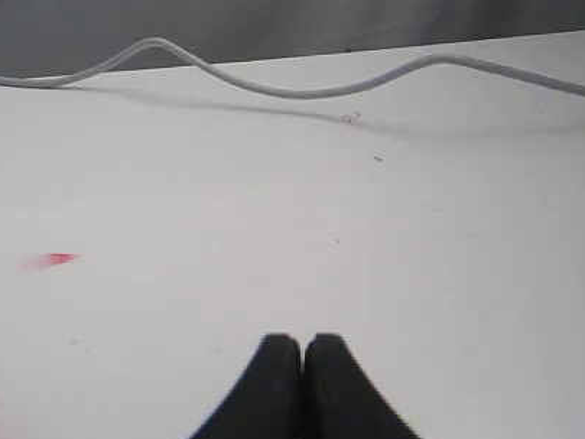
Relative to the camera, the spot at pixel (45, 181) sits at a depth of 519 millimetres.
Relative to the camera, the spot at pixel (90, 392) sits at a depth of 351 millimetres.
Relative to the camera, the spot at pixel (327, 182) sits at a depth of 490 millimetres.
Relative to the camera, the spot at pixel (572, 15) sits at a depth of 930 millimetres.
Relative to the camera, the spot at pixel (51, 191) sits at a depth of 507 millimetres.
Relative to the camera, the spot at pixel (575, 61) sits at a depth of 610 millimetres.
